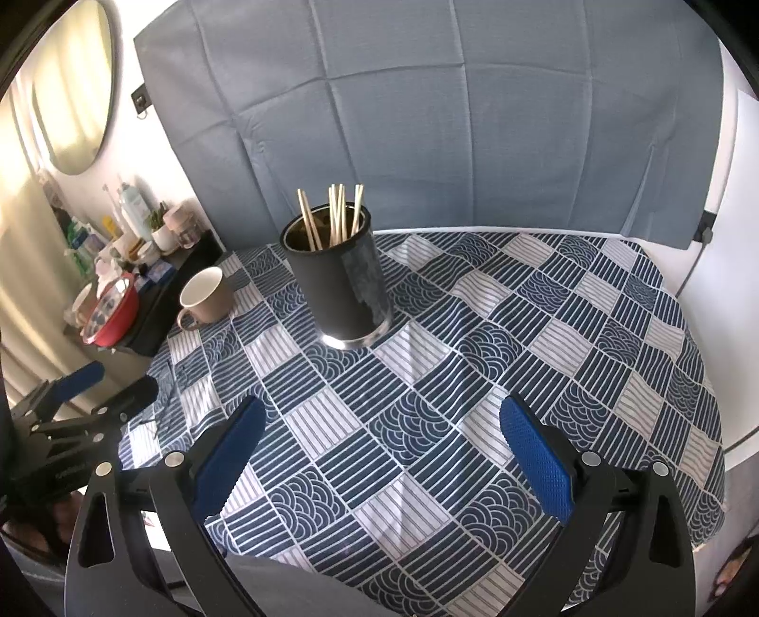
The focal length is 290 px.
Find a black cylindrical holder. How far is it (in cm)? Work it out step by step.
Location: (341, 279)
Opposite edges: (301, 288), (381, 269)
Span in the image = √((381 - 301)² + (288 - 269)²) = 82 px
True span ≈ 9.8 cm
Depth = focal length · true span / span in the image = 290 · 9.8 / 82 = 34.7 cm
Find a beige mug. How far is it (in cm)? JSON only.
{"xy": [209, 305], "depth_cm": 44.6}
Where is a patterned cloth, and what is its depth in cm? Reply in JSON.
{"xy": [383, 478], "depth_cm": 28.0}
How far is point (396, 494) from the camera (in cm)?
26.6
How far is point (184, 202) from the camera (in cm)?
54.9
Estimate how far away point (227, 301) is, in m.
0.481
